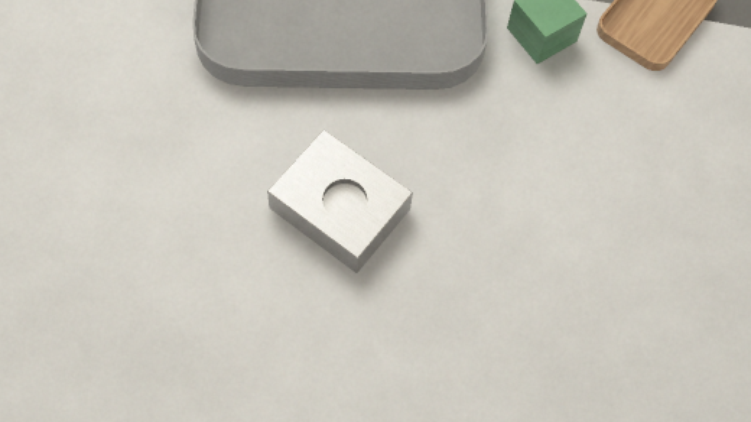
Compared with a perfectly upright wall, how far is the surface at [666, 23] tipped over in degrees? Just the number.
90
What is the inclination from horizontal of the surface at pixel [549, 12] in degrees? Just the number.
0
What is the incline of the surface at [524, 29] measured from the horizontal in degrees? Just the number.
90
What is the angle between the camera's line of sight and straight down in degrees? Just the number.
24
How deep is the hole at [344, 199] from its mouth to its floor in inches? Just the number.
0.3
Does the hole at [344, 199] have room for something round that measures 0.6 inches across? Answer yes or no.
yes
